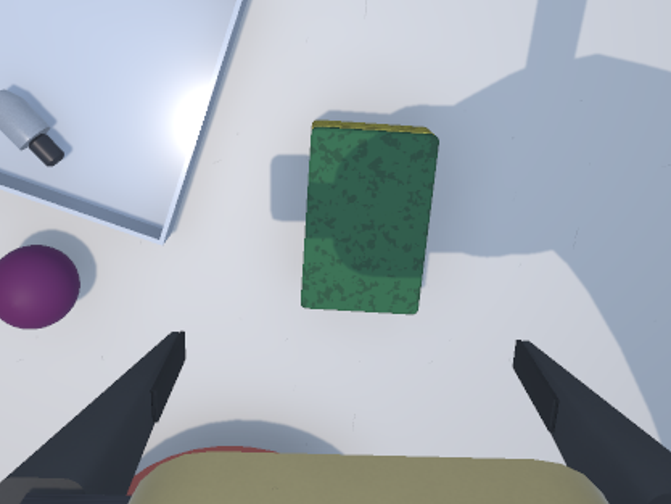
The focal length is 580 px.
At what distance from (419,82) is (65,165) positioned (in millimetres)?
173

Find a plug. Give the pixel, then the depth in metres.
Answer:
(23, 126), 0.248 metres

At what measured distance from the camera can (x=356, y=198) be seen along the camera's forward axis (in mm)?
255

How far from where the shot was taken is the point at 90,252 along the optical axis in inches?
11.41

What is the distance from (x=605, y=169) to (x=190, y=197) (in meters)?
0.204

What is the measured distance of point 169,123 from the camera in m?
0.264

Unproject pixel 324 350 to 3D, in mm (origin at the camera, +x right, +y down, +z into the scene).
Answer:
(-6, 52, 313)

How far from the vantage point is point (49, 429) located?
0.327 m

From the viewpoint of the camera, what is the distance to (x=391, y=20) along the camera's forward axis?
0.830 ft

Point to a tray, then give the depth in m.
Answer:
[26,28], 0.247 m

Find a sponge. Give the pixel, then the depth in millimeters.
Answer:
[367, 216], 258 millimeters

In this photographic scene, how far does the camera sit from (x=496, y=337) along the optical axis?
12.32 inches

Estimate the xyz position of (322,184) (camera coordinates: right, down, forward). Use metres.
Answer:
(-0.006, -0.030, 0.252)

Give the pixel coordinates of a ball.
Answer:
(32, 287)

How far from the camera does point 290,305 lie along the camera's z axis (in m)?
0.303

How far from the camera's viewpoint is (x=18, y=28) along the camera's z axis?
0.811 ft
